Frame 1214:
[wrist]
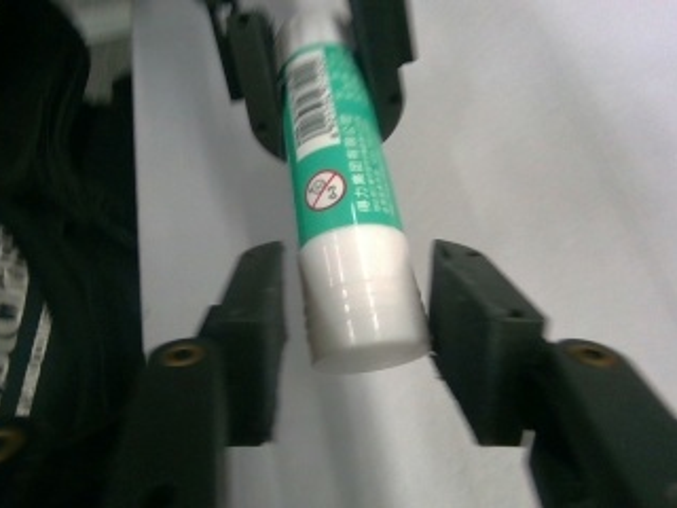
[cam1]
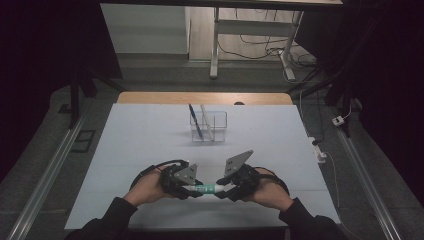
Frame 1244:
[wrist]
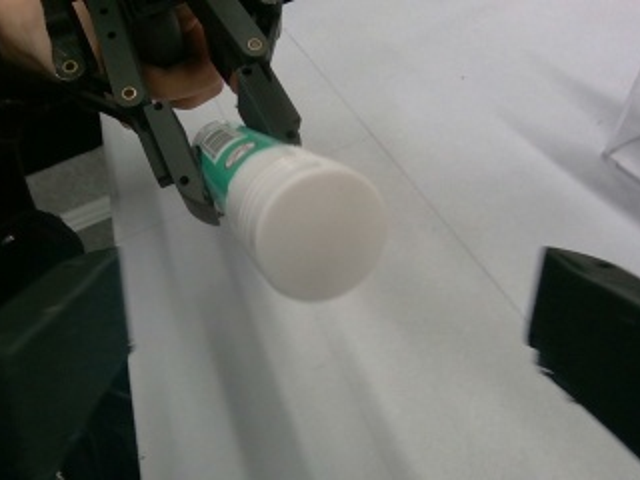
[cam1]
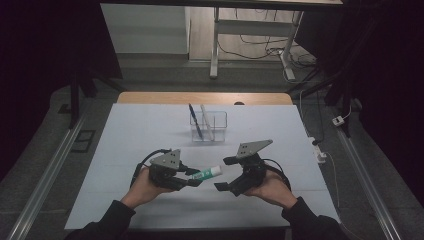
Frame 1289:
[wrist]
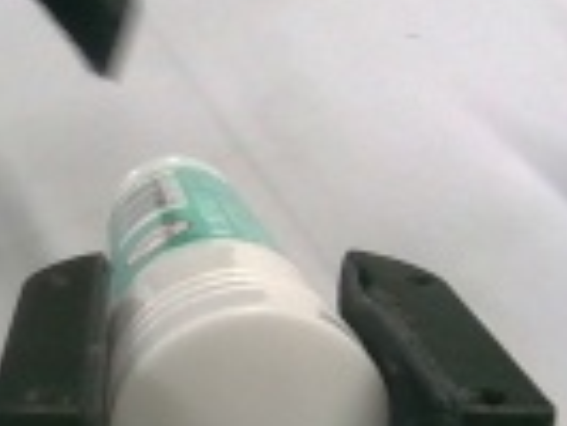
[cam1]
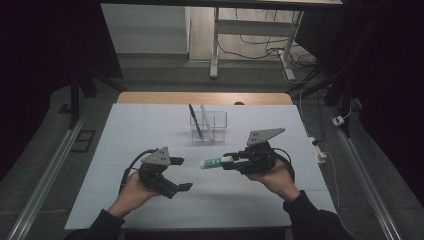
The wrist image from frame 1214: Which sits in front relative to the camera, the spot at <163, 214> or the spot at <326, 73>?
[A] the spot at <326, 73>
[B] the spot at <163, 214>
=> A
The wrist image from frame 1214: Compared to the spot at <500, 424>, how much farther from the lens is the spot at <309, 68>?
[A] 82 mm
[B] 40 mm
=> B
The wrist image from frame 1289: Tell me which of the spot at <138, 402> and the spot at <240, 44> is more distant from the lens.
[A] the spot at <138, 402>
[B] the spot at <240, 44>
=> B
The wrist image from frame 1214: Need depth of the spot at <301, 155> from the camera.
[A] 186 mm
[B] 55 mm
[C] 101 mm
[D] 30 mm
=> C
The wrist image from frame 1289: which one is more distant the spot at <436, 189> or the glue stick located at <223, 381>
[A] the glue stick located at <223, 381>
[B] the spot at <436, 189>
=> B
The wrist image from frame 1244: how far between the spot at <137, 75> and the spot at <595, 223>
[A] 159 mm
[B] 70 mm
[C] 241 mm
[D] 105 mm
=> C
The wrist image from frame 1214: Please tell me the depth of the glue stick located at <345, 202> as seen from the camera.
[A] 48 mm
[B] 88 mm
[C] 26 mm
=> B
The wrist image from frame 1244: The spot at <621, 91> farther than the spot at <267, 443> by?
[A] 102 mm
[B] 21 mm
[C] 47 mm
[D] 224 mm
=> A
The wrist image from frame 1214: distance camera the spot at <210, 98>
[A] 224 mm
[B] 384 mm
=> A
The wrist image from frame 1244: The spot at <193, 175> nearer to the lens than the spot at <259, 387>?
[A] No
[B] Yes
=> B
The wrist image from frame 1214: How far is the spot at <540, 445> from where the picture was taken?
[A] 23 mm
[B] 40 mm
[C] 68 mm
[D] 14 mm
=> C
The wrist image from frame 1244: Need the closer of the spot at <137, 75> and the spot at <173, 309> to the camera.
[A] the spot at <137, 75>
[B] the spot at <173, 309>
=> A
